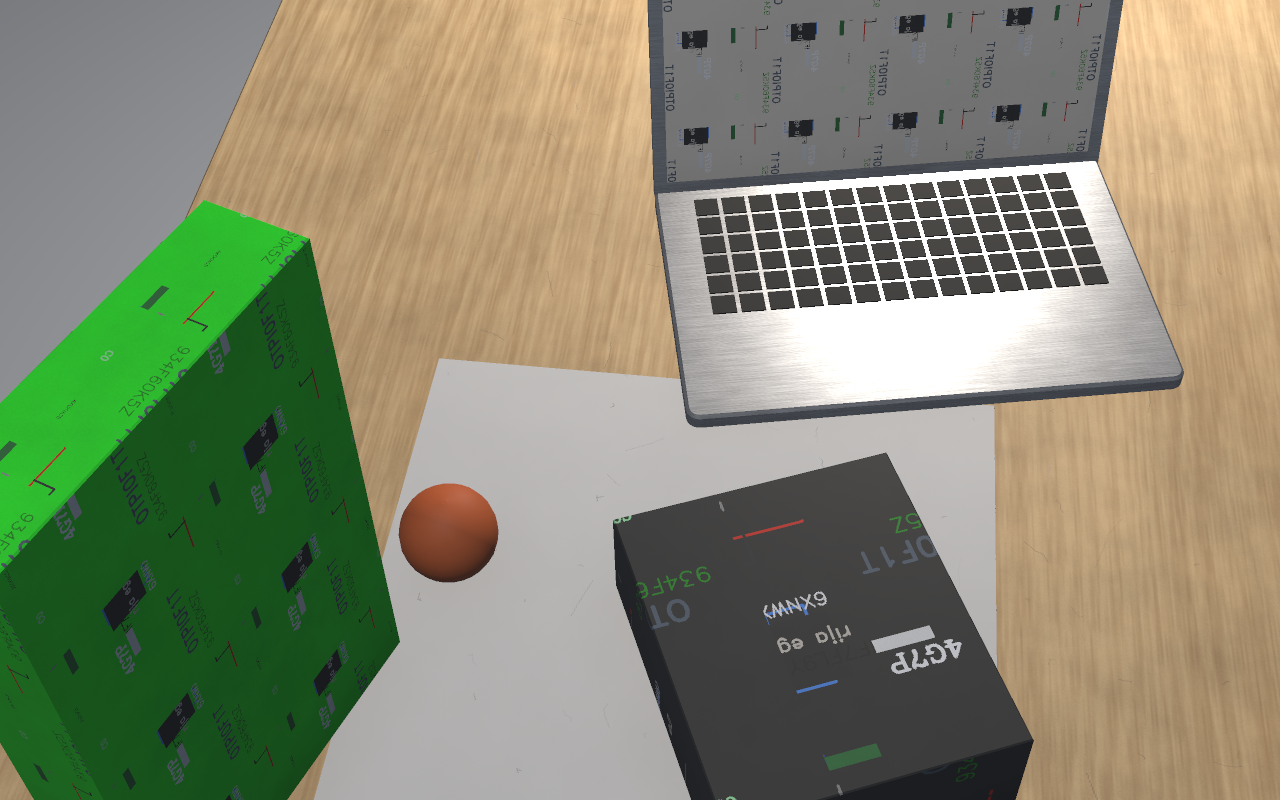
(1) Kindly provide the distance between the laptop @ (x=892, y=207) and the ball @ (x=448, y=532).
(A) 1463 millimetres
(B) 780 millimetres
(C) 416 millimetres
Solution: C
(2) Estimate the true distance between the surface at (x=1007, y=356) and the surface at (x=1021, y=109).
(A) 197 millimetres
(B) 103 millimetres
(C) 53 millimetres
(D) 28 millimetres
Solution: A
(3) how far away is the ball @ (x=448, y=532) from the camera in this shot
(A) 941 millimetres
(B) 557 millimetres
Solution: A
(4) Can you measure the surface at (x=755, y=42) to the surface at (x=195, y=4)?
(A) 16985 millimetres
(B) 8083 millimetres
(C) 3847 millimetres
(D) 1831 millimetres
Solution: D
